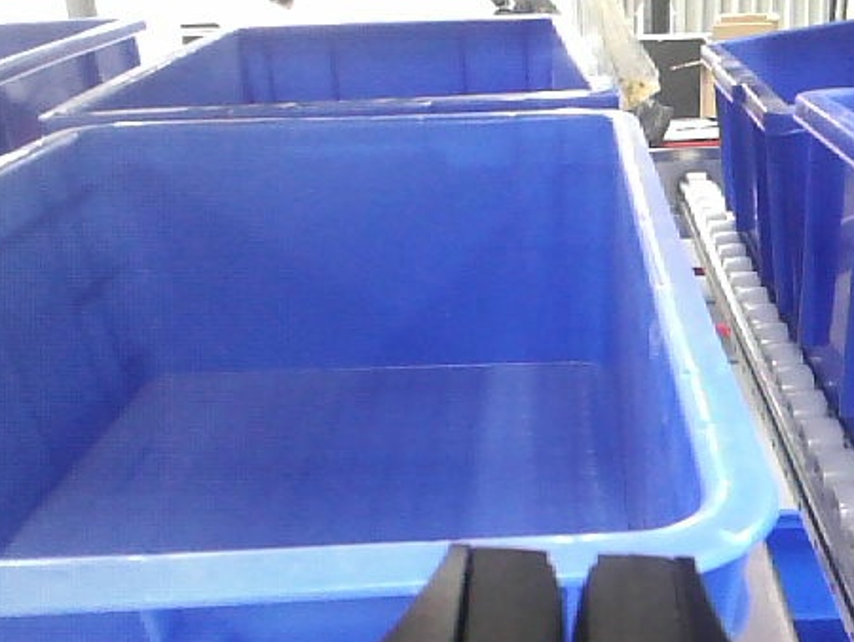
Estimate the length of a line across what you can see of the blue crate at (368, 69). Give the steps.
Actual span ≈ 34.0 cm
Opposite edges: (118, 80), (587, 61)
Apparent span = sqrt((587 - 118)^2 + (80 - 61)^2) = 469 px
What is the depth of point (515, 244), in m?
0.56
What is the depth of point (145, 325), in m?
0.57
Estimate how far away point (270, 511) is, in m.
0.47
